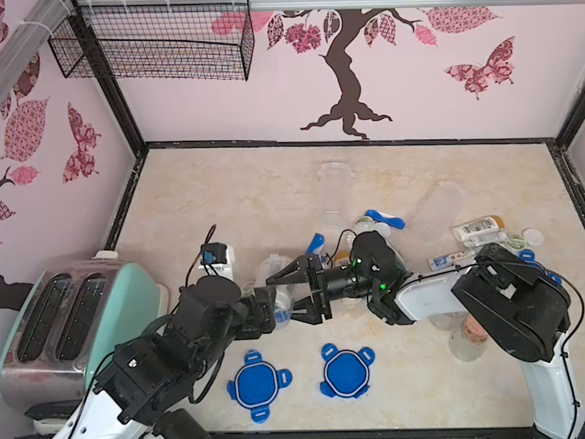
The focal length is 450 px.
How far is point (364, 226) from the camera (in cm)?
102.4
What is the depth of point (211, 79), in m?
0.895
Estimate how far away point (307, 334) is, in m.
0.905
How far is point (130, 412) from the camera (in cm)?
46.6
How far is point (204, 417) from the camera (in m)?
0.804
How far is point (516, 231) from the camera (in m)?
1.044
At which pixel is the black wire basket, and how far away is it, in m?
(202, 41), 0.818 m
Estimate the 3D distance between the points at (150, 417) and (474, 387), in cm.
59.4
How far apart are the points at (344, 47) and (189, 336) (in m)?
0.774
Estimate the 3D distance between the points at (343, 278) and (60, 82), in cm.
66.0
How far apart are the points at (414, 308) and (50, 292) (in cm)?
62.4
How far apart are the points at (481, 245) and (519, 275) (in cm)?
44.8
